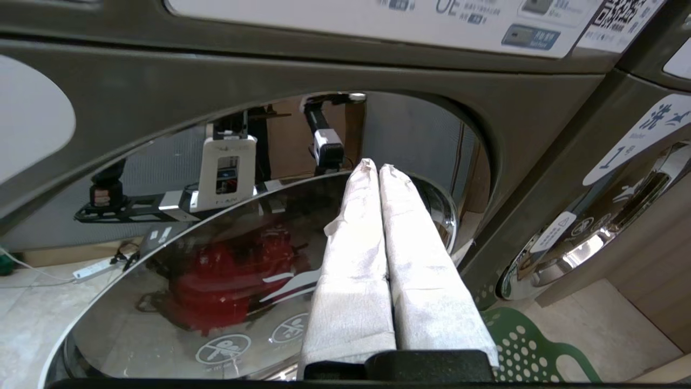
Measure pixel <647, 107> to pixel <664, 34>, straight line. Measure in cm.
Approximately 7.6 cm
Is pixel <597, 61> at less than 12 cm from the camera?
Nope
Estimate depth: pixel <566, 150>. Measure in cm.
Approximately 40.8 cm
Report the depth value at pixel <664, 34>. Measure in cm.
Approximately 32.3 cm
Depth reading at pixel <656, 116> in cm?
Approximately 38.7 cm
Give the depth of pixel <647, 107> relative to the camera. Measure in cm.
Approximately 36.9 cm
Is the separation between pixel <624, 46> and the camera under 46 cm?
Yep
